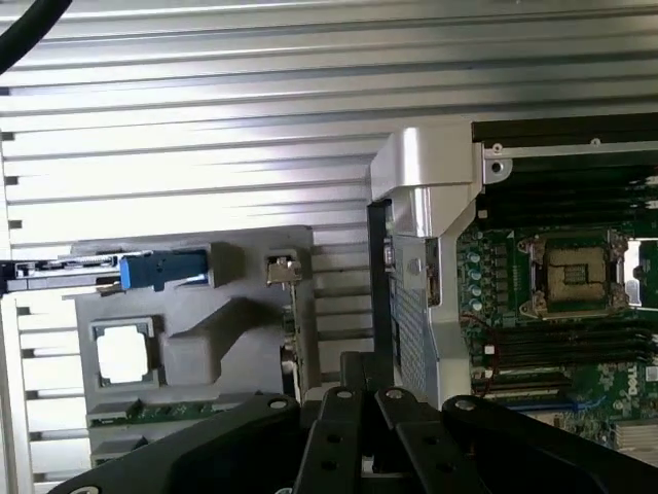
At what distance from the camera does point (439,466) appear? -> It's roughly 7.5 cm from the lens.
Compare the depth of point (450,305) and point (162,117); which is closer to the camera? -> Should be point (450,305).
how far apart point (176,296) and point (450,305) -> Roughly 25.1 cm.
